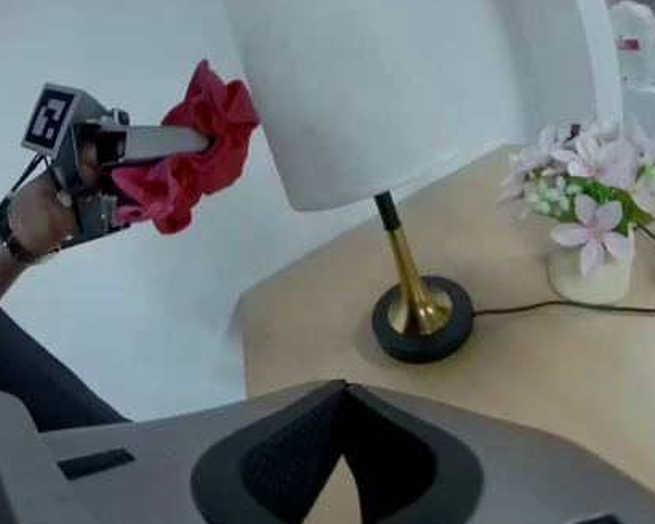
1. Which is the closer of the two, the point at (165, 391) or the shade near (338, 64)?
That's the shade near (338, 64).
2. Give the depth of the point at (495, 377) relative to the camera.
It's about 20 centimetres away.
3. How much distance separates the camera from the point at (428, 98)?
About 12 centimetres from the camera.
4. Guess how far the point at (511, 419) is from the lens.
The camera is 16 centimetres from the point at (511, 419).
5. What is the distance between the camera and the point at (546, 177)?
That's 17 centimetres.
